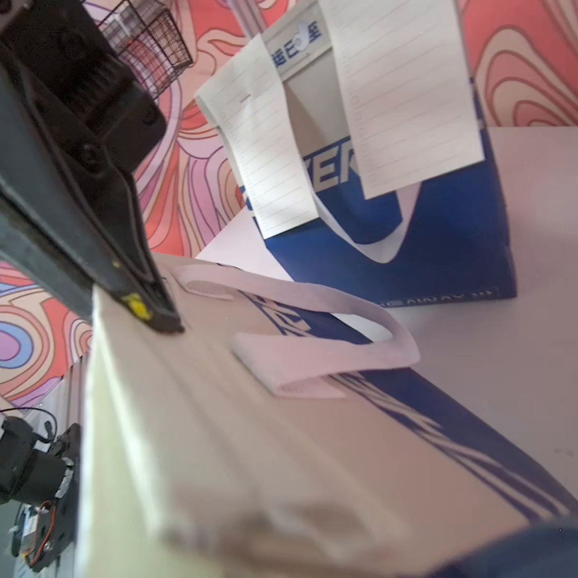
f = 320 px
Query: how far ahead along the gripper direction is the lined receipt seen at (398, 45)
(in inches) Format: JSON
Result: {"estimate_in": 7.4}
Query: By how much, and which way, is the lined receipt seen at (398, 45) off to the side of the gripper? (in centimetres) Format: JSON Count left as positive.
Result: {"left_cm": -8.9}
